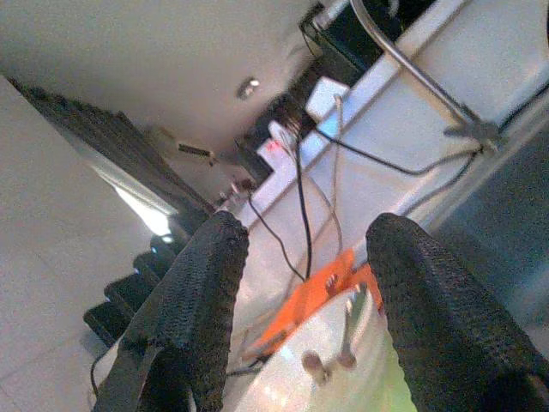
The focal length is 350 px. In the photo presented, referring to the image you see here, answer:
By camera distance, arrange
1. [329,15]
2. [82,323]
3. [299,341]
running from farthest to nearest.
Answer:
[82,323] → [329,15] → [299,341]

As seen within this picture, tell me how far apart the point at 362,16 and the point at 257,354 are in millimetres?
502

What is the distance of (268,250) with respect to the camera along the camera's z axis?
64.9 centimetres

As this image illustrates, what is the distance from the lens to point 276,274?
650 millimetres

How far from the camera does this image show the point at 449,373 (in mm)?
63

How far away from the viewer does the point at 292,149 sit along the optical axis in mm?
619

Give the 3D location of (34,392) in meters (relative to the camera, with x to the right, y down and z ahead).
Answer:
(-0.470, 0.359, 0.669)

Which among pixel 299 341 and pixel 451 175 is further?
pixel 451 175

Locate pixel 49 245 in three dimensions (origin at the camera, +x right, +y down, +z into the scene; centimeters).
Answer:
(-63.1, 10.5, 95.2)

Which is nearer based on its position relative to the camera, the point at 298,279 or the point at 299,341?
the point at 299,341

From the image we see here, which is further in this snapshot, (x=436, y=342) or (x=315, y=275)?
(x=315, y=275)

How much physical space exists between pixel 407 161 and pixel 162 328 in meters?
0.604

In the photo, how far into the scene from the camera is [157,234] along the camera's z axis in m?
0.756

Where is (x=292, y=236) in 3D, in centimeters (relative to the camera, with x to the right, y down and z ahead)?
(2.9, 5.4, 63.8)

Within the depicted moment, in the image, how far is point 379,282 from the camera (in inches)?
3.89

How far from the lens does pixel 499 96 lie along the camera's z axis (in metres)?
0.576

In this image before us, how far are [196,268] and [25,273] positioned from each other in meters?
0.978

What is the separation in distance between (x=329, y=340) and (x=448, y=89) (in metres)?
0.488

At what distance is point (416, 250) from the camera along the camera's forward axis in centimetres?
7.9

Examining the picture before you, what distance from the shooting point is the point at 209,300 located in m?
0.071

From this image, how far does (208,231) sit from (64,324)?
0.917 m

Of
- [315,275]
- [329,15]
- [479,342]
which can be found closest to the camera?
[479,342]

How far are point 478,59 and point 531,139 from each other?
7.06 inches
